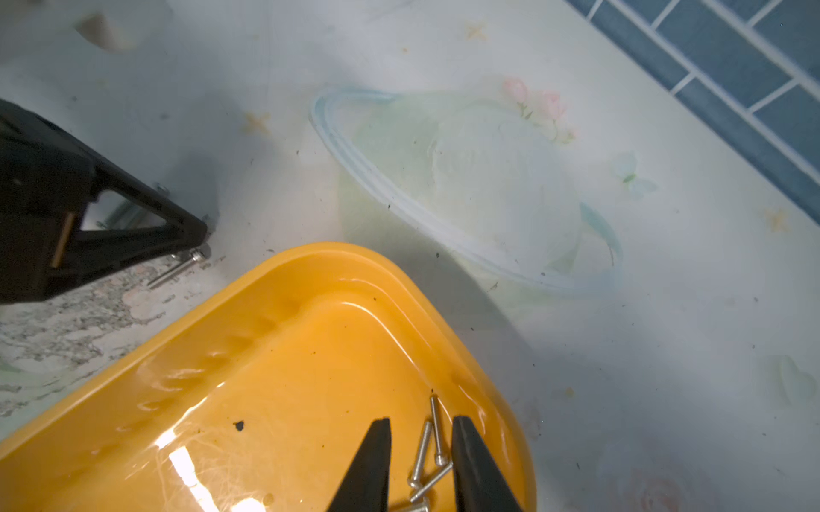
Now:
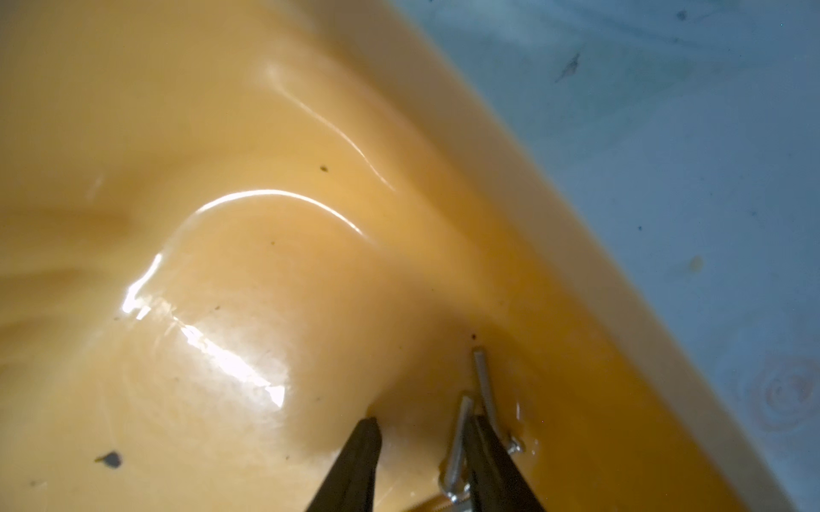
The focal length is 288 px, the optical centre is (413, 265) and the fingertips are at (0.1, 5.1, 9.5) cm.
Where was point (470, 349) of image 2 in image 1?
[430, 396]
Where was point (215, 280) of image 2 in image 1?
[315, 339]
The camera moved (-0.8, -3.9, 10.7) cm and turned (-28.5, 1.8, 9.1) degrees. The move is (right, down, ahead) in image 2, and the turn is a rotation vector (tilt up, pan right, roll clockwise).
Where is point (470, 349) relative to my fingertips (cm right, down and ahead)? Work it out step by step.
In image 1: (430, 396)
Lens distortion: small, but non-square pixels can throw off triangulation
Depth: about 9.4 cm
Right of the camera: about 1.9 cm
Down from the camera: about 2.5 cm
From the fingertips = (right, down, depth) - fingertips = (1.9, 2.5, 9.4) - (0.1, 5.1, 9.5) = (1.8, -2.6, -0.1) cm
Between the fingers? no
